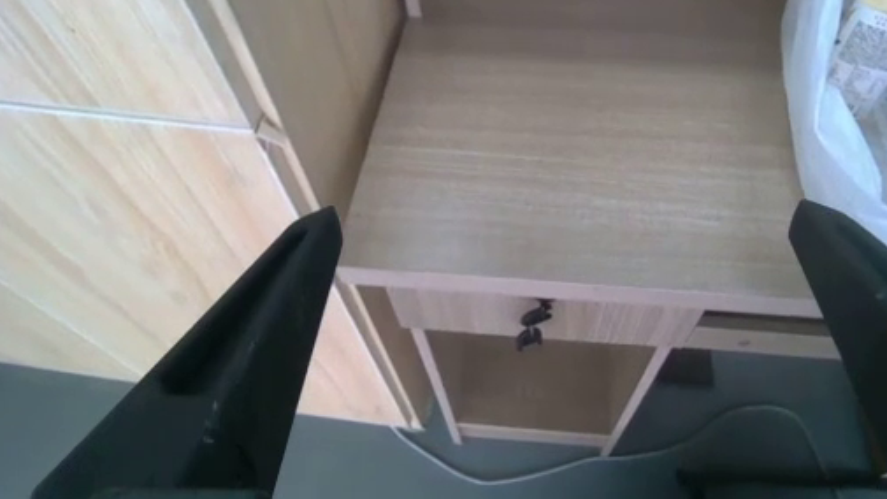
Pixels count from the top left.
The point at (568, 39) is zero centimetres above the table.
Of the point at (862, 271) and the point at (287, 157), the point at (862, 271) is higher.
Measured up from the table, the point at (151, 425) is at thirty-three centimetres.
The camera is forty-one centimetres above the table.
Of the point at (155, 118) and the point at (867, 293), the point at (867, 293) is higher.
